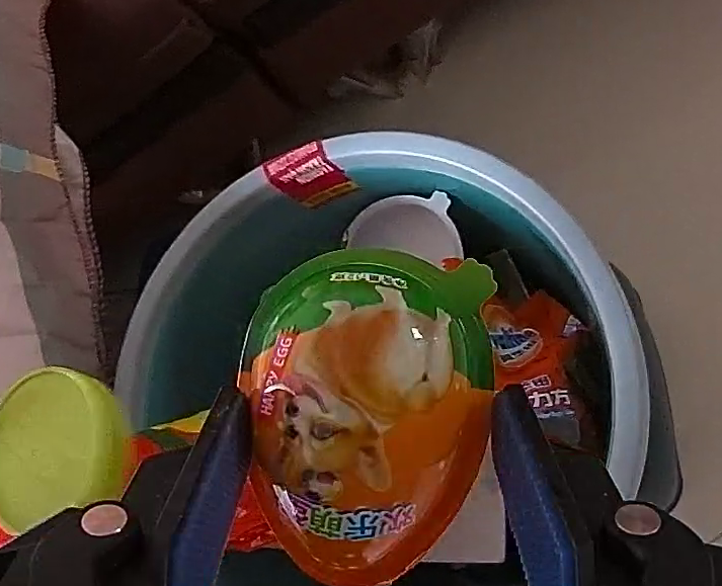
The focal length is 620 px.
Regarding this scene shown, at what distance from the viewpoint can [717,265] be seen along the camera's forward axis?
23.23 inches

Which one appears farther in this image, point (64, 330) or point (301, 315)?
point (64, 330)

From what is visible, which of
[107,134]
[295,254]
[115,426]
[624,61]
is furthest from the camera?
[624,61]

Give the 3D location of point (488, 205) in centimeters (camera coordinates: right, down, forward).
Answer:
(5.3, -3.6, 25.5)

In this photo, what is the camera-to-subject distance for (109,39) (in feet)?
1.593

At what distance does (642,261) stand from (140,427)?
0.542 meters

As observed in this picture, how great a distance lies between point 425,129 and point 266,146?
224 mm

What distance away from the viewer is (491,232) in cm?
27.5

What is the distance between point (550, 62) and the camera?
2.372 ft

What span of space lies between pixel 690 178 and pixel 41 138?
24.98 inches

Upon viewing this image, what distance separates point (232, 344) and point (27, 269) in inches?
4.54

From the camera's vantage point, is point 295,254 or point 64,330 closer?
point 64,330

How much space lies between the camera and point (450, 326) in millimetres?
116

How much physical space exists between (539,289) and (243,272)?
0.146m

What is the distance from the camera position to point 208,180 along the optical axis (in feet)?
2.551

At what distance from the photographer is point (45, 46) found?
1.171ft

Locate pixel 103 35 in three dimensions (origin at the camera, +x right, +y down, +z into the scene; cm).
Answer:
(-22.8, -22.3, 48.3)

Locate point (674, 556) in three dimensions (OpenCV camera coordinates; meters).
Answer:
(0.038, 0.033, 0.065)

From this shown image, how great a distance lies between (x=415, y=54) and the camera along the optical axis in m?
0.756

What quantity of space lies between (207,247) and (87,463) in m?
0.156

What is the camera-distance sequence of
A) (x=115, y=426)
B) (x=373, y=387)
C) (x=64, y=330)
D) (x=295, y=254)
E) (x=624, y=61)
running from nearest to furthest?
(x=373, y=387)
(x=115, y=426)
(x=64, y=330)
(x=295, y=254)
(x=624, y=61)

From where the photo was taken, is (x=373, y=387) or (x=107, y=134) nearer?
(x=373, y=387)

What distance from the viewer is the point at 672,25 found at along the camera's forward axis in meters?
0.671
